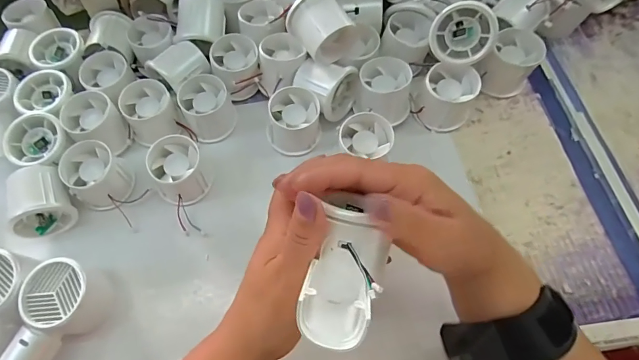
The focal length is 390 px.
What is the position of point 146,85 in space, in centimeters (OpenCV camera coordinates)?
(-18.4, -10.1, 38.8)

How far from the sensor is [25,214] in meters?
0.323

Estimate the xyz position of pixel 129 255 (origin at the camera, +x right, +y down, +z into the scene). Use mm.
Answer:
(-185, 72, 356)

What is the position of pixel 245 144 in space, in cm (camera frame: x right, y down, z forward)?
(-8.2, -3.9, 41.2)

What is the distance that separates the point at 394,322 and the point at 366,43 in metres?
0.281

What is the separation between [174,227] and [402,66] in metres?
0.281

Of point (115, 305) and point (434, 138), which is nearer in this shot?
point (115, 305)

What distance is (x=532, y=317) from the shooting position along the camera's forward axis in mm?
267

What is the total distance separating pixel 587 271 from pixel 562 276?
0.023 m

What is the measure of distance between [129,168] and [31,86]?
138 millimetres

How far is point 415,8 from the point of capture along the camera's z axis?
0.420 metres

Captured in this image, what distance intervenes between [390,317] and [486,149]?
0.204 meters

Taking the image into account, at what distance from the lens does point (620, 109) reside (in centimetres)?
45.9

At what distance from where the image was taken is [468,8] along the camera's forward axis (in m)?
0.378

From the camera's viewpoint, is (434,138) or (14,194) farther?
(434,138)

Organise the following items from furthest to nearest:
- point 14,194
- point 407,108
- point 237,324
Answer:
point 407,108 → point 14,194 → point 237,324

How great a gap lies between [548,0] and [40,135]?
1.806ft

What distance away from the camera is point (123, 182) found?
36.0 centimetres

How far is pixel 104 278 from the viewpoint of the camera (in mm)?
346

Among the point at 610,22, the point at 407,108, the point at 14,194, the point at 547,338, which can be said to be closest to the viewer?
the point at 547,338

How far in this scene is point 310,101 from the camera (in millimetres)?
395

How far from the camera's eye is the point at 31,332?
28.8 cm

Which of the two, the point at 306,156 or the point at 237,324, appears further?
the point at 306,156
